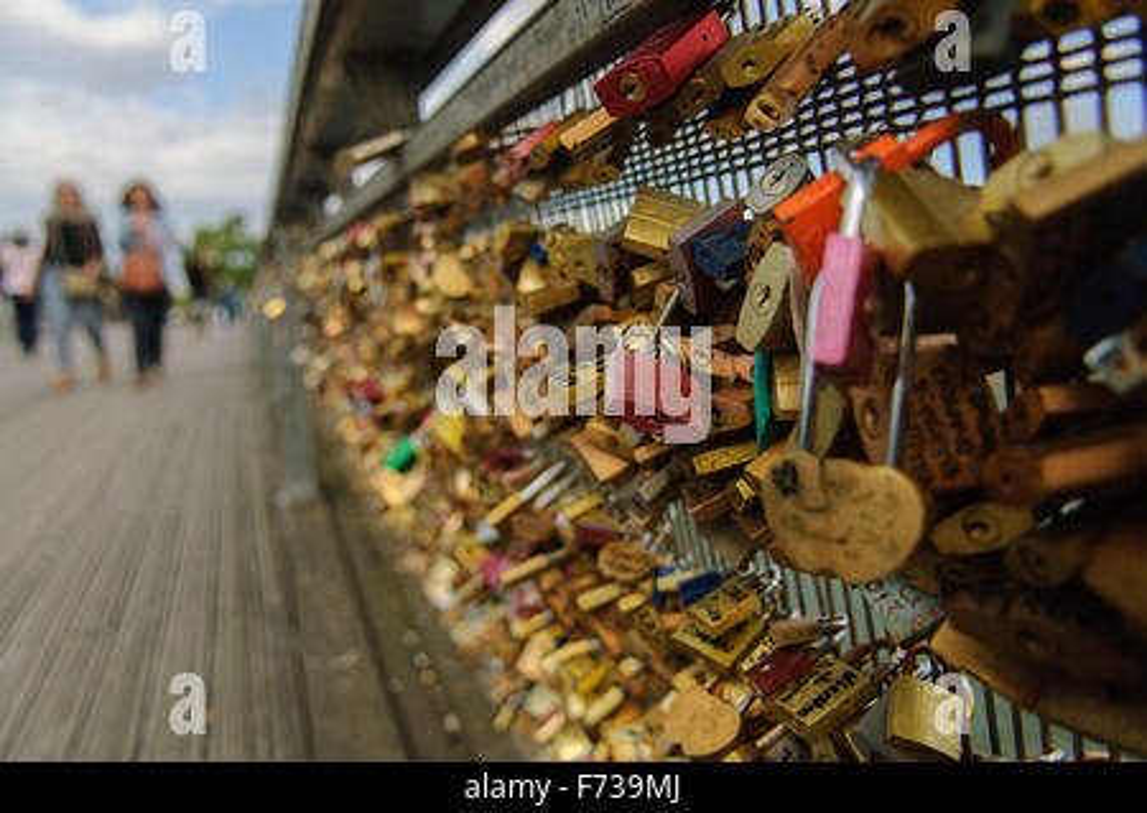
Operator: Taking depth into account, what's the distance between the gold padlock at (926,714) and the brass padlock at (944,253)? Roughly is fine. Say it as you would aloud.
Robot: Eighteen centimetres.
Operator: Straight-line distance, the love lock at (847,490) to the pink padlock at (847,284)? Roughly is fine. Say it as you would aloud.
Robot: Six centimetres.
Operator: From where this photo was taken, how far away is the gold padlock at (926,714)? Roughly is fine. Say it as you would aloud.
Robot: Thirty-four centimetres.
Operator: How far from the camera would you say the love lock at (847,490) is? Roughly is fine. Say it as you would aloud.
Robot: Twenty-seven centimetres.
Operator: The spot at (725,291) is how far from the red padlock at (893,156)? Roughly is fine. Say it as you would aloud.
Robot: Eleven centimetres.
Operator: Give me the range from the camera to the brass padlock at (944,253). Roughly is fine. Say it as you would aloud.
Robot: Twenty-four centimetres.
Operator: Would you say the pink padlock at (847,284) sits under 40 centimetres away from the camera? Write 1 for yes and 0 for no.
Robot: 1
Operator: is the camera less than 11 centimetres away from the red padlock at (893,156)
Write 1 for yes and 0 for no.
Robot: 0
